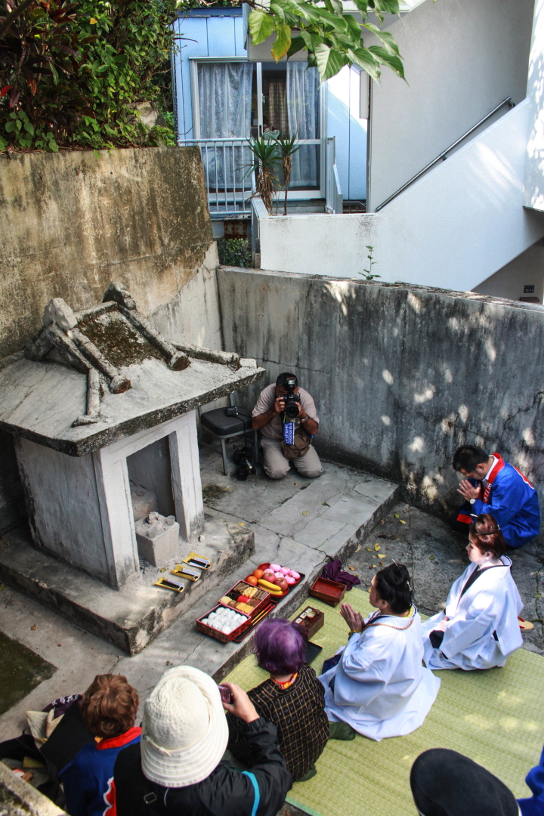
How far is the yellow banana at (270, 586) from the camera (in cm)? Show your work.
Edge pixels: (257, 580), (282, 594)
True size ≈ 25.1 cm
Size in pixels = √((282 - 257)² + (594 - 580)²) = 29 px
Focal length ≈ 600 px
Depth = focal length · true size / size in pixels = 600 · 25.1 / 29 = 519.3 cm
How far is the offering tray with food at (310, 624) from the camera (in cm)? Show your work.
Edge pixels: (309, 606), (308, 640)
True size ≈ 28.7 cm
Size in pixels = √((309 - 308)² + (640 - 606)²) = 34 px
Depth = focal length · true size / size in pixels = 600 · 28.7 / 34 = 506.5 cm
